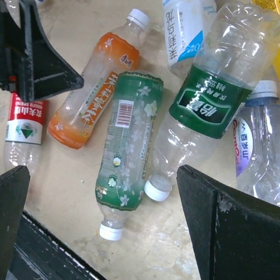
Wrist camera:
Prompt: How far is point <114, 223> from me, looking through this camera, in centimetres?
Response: approx. 32.4 cm

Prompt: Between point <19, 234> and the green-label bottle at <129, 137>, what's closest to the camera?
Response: the green-label bottle at <129, 137>

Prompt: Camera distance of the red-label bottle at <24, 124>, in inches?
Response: approx. 16.3 in

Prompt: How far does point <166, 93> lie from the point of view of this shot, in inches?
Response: approx. 14.3 in

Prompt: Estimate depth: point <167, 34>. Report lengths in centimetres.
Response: approx. 31.3 cm

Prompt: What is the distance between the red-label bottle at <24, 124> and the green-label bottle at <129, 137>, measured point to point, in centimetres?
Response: approx. 21.2 cm

